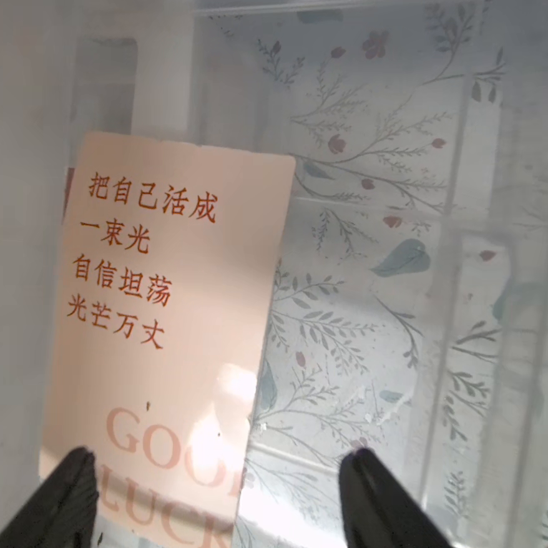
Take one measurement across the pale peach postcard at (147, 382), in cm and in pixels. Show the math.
Real size ≈ 13.9 cm
Opposite edges: (123, 527), (187, 143)
Size in the image = √((187 - 123)² + (527 - 143)²) = 389 px
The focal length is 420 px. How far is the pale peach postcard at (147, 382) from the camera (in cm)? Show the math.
Depth = focal length · real size / size in the image = 420 · 13.9 / 389 = 15.0 cm
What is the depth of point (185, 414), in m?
0.15
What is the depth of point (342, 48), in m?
0.27
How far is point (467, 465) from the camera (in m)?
0.24
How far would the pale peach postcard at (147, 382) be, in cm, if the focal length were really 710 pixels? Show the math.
Depth = focal length · real size / size in the image = 710 · 13.9 / 389 = 25.4 cm
